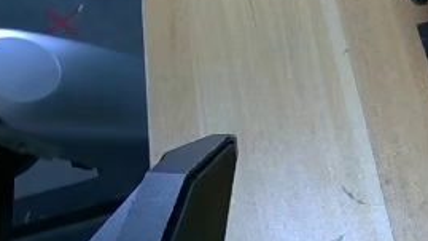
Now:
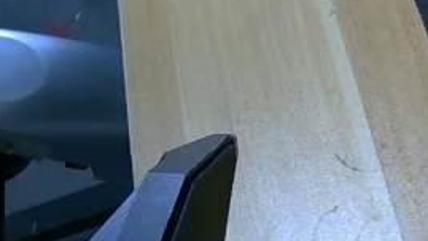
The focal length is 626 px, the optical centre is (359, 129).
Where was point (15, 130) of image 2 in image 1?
[27, 130]
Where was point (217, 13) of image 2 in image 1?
[237, 44]
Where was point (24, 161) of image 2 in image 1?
[33, 159]
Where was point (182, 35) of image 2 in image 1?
[203, 63]
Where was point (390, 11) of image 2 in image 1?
[400, 55]
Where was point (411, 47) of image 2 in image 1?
[417, 90]
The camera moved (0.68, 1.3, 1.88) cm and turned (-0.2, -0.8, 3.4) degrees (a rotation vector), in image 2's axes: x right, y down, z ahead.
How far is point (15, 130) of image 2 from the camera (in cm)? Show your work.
Match in image 1: (27, 130)
Lens distortion: small
Without the rotation = (27, 130) rotated by (0.2, 0.8, -3.4) degrees = (39, 147)
Parallax in x = 39 - 15 = 24 px
Pixels from centre = 39 - 359 = -320 px
Depth = (focal length · move right - pixels from centre · move ahead) / parallax = (626 · 0.68 - (-320) · 1.88) / 24 = (425.68 - (-601.6)) / 24 = 1027.28 / 24 = 42.8 cm
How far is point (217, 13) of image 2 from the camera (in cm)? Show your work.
Match in image 1: (237, 44)
Lens distortion: small
Without the rotation = (237, 44) rotated by (0.2, 0.8, -3.4) degrees = (241, 49)
Parallax in y = 49 - 13 = 36 px
Pixels from centre = 49 - 129 = -80 px
Depth = (focal length · move down - pixels from centre · move ahead) / parallax = (626 · 1.3 - (-80) · 1.88) / 36 = (813.8 - (-150.4)) / 36 = 964.2 / 36 = 26.8 cm
